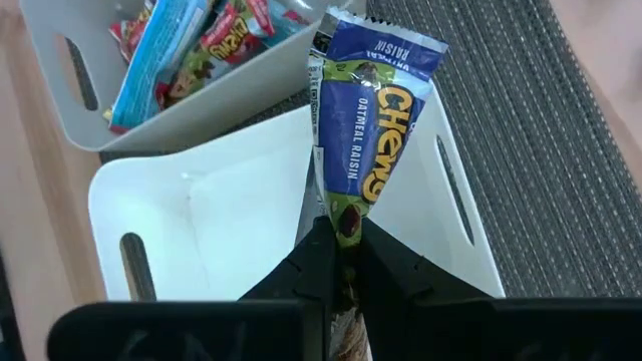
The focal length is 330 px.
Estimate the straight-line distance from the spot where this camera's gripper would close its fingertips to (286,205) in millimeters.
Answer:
132

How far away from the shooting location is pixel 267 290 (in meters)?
0.06

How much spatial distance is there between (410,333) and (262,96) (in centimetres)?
17.7

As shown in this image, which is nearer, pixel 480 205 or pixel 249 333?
pixel 249 333

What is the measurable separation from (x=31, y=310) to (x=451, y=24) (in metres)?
0.42

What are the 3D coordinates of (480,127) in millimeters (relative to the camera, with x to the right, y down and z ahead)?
(106, -33, 213)

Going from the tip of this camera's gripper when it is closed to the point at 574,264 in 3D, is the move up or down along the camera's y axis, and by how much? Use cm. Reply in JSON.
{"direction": "down", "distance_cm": 3.4}

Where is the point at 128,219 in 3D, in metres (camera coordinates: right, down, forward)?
(-0.117, 0.025, 0.201)

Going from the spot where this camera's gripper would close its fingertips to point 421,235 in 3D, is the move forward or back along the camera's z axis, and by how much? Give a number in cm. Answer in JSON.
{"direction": "forward", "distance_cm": 10.3}

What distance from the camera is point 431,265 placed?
0.240 ft

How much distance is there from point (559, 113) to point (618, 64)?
0.141 ft

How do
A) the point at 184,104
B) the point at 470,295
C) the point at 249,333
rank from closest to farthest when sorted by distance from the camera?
the point at 249,333, the point at 470,295, the point at 184,104

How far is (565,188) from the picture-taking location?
0.20 metres

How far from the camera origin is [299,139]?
23.0cm

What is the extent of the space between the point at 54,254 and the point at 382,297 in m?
0.33

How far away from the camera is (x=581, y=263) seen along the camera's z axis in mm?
198

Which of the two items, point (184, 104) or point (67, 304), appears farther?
point (67, 304)

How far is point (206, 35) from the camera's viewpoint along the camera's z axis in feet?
0.68

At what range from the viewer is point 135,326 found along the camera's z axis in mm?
34

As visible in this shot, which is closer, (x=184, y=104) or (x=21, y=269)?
(x=184, y=104)

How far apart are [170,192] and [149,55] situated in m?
0.09

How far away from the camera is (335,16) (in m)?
0.09

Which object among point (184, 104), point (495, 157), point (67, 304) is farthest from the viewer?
point (67, 304)

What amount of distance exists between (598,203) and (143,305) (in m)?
0.25

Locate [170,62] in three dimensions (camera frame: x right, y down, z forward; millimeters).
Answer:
(-98, -76, 214)

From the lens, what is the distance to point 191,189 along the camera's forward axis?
0.26m

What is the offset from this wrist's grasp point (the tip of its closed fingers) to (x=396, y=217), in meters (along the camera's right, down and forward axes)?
(0.040, 0.007, 0.106)
